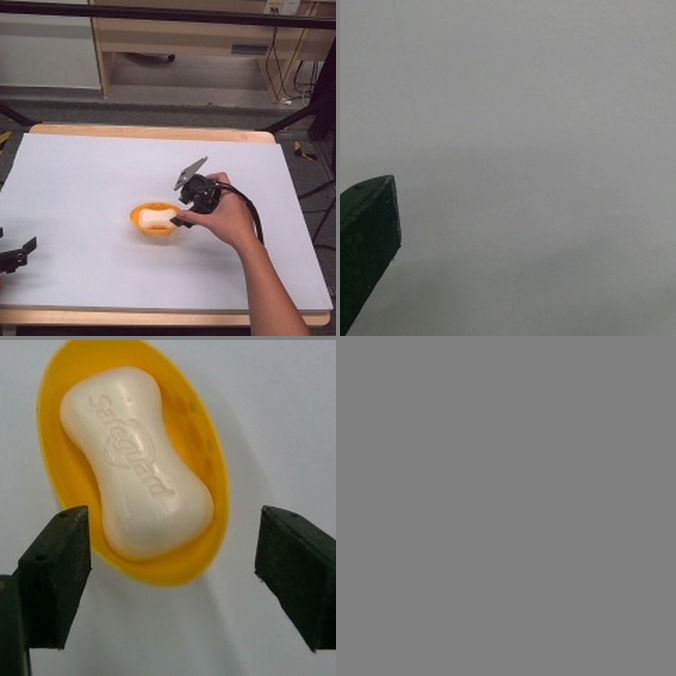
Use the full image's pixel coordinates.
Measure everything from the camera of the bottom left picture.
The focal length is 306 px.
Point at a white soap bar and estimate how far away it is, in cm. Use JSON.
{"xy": [141, 459], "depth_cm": 14.4}
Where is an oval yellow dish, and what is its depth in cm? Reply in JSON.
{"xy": [71, 480], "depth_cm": 16.0}
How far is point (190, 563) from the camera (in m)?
0.146
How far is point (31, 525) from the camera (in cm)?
18.0
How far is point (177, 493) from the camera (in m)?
0.140
